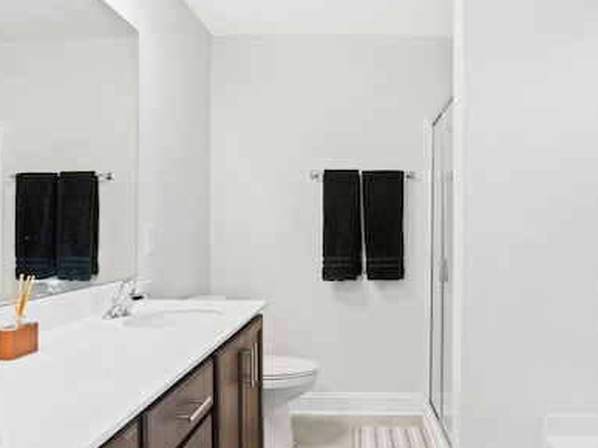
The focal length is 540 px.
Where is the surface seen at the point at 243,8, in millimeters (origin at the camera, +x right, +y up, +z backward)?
(-291, 1171, -2973)

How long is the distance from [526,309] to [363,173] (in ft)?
5.17

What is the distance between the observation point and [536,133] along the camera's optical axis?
1.75 m

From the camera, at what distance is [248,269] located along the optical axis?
3309mm

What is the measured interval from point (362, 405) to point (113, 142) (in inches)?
81.9

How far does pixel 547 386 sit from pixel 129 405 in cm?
140

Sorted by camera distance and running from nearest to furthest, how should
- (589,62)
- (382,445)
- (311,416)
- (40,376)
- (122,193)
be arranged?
(40,376) → (589,62) → (122,193) → (382,445) → (311,416)

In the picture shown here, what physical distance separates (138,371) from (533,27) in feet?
5.29

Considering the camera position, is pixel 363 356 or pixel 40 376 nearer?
pixel 40 376

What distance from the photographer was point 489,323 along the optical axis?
1.77m

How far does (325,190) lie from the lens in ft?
10.5

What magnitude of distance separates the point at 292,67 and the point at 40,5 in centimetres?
173

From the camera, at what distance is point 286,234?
10.8 ft

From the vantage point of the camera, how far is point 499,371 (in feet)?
5.80

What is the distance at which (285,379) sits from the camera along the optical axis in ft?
8.41

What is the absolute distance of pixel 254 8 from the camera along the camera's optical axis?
9.74 ft

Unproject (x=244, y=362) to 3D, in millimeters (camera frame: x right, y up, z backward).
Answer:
(-181, -480, -1890)

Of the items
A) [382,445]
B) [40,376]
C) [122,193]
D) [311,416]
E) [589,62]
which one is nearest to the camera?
[40,376]

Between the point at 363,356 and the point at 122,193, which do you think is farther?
the point at 363,356

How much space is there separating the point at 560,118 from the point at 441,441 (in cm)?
163

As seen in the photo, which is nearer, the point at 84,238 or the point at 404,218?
the point at 84,238

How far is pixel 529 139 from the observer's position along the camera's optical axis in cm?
175

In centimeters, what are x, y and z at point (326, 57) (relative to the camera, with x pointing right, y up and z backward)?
(18, 101, -325)
